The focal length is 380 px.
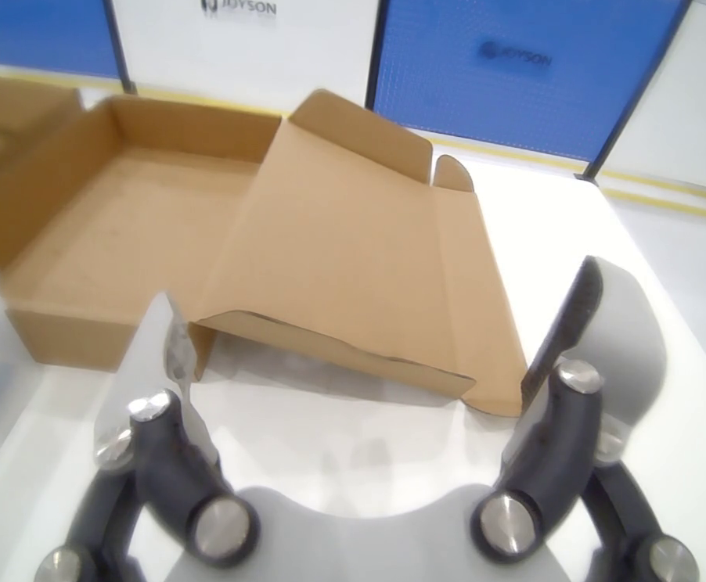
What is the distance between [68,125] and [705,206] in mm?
3347

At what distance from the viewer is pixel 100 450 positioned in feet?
0.267

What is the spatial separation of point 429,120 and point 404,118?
154 millimetres

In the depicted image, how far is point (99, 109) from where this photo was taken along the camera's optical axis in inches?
16.98

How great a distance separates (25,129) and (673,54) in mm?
2758

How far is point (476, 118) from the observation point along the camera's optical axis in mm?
2186

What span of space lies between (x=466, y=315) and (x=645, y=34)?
242.1 centimetres

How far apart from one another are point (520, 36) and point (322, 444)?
231.5cm

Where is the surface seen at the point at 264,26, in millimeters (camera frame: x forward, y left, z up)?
(1966, 487, 1424)

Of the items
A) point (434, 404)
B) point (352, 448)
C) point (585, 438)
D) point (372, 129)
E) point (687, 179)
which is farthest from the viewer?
point (687, 179)

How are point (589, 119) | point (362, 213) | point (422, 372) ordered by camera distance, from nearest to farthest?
1. point (422, 372)
2. point (362, 213)
3. point (589, 119)

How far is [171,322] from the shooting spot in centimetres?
10.5

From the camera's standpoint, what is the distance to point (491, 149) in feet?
7.622

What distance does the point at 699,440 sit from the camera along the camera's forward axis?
0.294m

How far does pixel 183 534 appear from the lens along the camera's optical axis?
6.5 cm

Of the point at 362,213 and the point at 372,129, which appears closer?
the point at 362,213

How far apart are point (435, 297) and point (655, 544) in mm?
292

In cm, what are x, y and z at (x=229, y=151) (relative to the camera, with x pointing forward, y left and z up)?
(48.7, 16.2, 18.0)

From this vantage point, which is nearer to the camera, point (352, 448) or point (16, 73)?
point (352, 448)

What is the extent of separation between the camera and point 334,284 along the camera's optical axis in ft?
1.022

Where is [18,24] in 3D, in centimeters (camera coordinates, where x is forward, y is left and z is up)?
(208.6, 198.3, 156.5)

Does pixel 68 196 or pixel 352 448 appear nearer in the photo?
pixel 352 448

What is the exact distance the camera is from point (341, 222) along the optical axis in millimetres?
365
